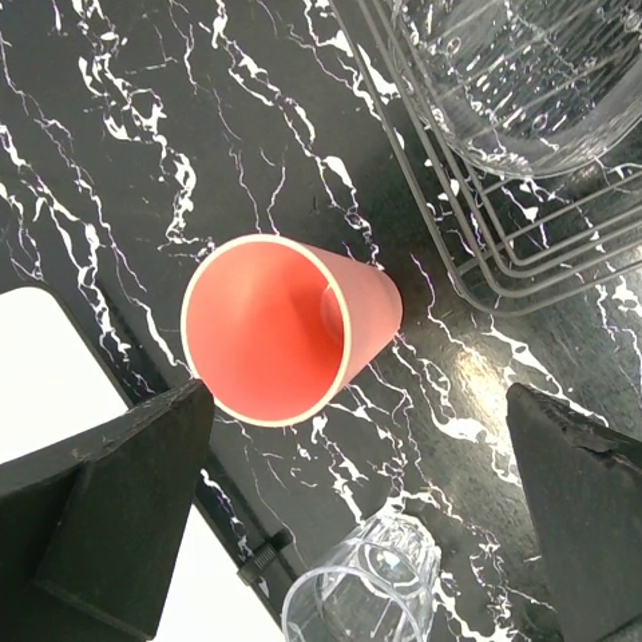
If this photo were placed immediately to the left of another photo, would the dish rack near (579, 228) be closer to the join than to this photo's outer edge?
yes

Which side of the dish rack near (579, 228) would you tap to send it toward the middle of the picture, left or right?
right

